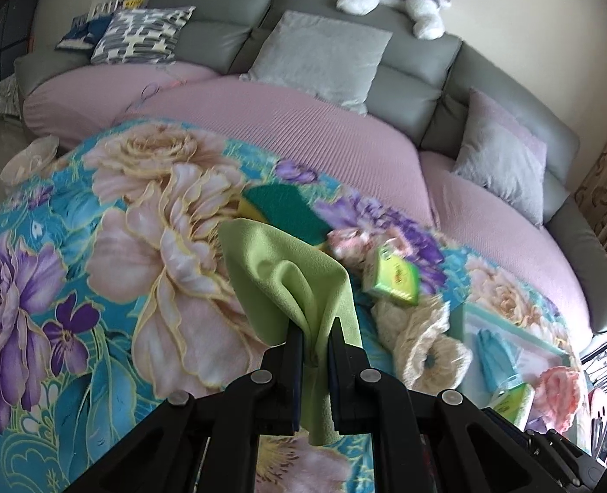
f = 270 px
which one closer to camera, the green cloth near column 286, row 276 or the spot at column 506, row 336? The green cloth near column 286, row 276.
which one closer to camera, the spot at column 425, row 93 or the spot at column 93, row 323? The spot at column 93, row 323.
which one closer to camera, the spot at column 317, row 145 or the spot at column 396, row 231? The spot at column 396, row 231.
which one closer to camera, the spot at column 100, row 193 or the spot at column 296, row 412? The spot at column 296, row 412.
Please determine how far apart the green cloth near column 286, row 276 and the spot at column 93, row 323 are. About 7.0 inches.
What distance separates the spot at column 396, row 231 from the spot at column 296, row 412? About 10.7 inches.
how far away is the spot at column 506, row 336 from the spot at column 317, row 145 About 17.8 inches.
